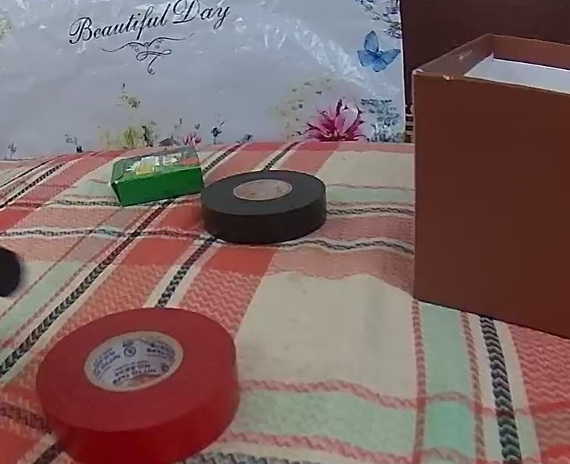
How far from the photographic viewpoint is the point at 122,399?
0.17 metres

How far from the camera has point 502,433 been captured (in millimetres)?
167

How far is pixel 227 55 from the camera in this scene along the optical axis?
50.8cm

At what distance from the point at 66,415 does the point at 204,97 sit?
1.348 feet

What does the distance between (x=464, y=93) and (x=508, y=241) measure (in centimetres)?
6.2

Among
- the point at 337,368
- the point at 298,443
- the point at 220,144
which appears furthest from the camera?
the point at 220,144

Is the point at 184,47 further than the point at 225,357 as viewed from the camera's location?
Yes

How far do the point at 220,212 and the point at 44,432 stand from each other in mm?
167

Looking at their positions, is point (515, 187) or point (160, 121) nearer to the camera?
point (515, 187)

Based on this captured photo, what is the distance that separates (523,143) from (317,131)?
332mm

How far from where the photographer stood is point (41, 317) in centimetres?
24.6

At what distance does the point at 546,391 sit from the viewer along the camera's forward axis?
18.6cm

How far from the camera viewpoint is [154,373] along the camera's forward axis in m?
0.18

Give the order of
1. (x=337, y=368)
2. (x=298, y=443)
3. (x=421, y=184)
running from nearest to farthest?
(x=298, y=443), (x=337, y=368), (x=421, y=184)

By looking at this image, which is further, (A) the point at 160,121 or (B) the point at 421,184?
(A) the point at 160,121

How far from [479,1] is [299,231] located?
0.950 feet

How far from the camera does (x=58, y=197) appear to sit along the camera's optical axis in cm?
41.2

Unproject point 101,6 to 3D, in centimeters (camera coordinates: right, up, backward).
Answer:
(-17.3, 23.2, -51.1)

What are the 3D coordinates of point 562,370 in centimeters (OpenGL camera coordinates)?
(10.8, -4.8, -19.6)

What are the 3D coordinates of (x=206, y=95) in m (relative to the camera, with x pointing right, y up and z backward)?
(-0.072, 0.132, -0.527)

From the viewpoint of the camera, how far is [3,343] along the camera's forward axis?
227 millimetres

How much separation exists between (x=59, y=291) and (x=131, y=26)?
1.110ft

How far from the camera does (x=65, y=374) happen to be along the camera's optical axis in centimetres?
18.1
